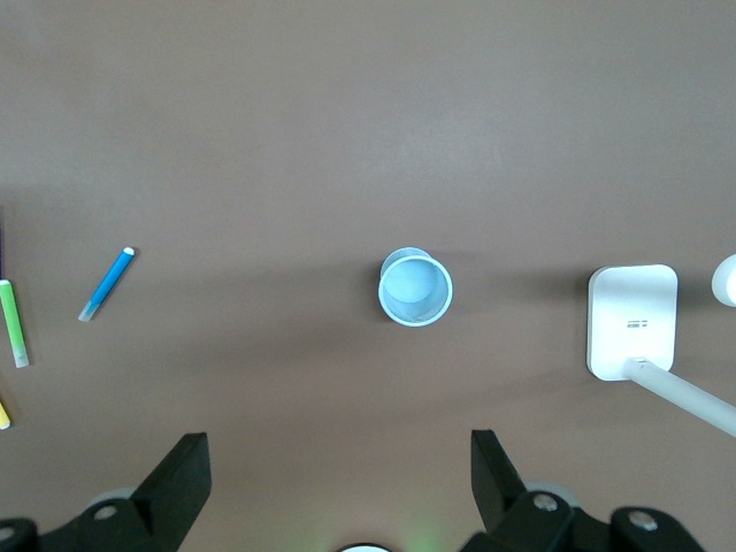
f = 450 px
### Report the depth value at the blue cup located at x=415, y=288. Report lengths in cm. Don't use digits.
sixty-three centimetres

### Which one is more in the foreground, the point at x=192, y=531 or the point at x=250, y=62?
the point at x=250, y=62

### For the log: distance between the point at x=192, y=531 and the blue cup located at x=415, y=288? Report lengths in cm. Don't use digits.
fifty-four centimetres

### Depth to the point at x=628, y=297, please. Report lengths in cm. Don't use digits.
sixty-two centimetres

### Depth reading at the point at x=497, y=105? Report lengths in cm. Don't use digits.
sixty centimetres

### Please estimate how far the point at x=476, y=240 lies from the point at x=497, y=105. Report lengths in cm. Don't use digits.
nineteen centimetres

